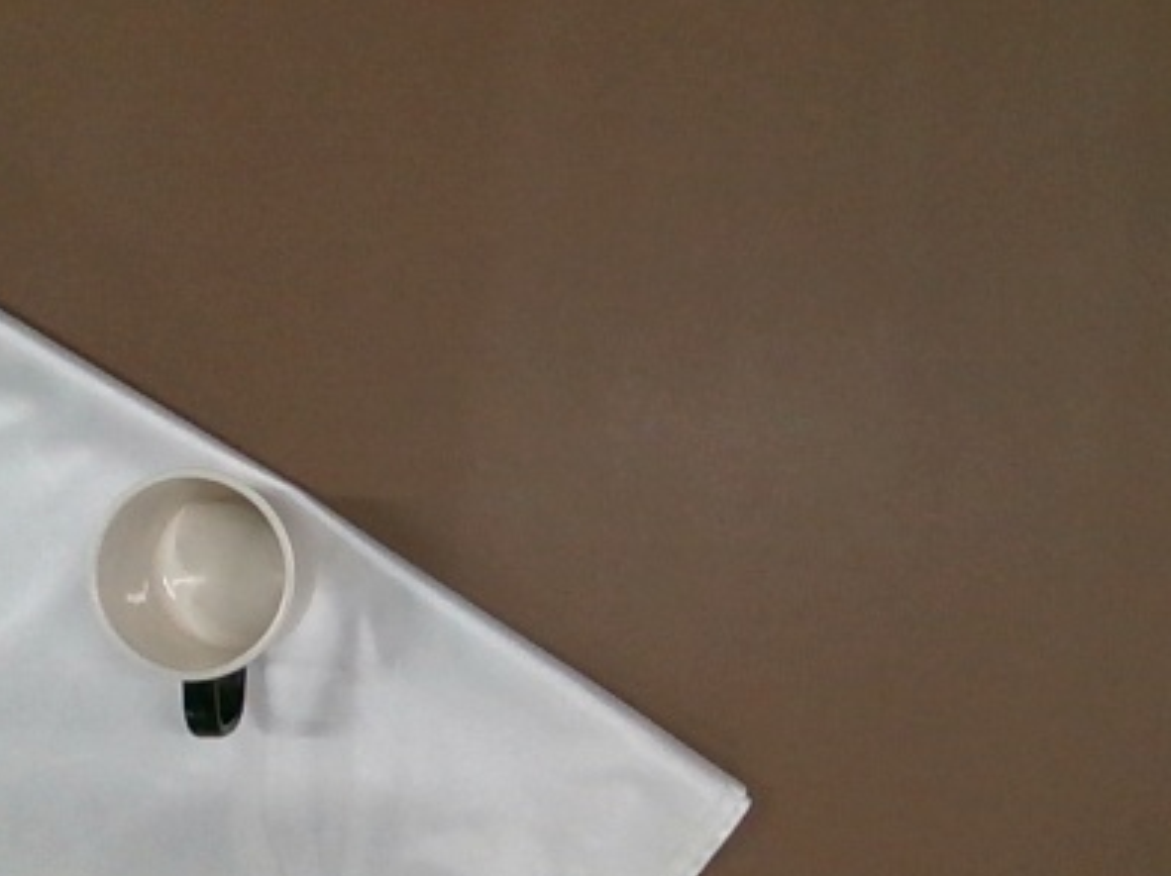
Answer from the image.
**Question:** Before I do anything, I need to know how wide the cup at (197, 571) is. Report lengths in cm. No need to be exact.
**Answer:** About 10 cm.

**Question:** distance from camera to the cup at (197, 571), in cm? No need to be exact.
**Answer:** About 60 cm.

